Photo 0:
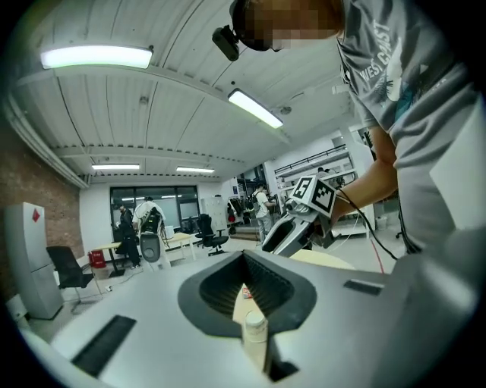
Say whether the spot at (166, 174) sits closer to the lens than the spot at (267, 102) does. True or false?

false

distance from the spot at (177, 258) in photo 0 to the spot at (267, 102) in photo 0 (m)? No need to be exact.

around 4.6 m

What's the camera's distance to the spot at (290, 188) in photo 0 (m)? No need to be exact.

around 2.9 m

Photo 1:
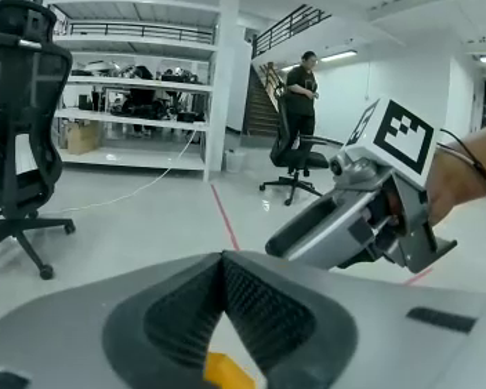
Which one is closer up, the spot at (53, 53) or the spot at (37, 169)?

the spot at (53, 53)

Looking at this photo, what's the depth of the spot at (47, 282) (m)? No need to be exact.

around 0.7 m

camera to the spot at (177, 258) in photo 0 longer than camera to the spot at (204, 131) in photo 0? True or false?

true

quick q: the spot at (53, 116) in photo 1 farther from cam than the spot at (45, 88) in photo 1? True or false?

true

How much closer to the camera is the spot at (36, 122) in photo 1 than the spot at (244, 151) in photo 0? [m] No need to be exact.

3.2 m

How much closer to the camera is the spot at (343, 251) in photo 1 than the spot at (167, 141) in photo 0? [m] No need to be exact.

2.1 m

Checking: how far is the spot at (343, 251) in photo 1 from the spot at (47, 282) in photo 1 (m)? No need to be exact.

around 1.2 m

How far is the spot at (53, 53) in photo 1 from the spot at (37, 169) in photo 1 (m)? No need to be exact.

around 0.5 m

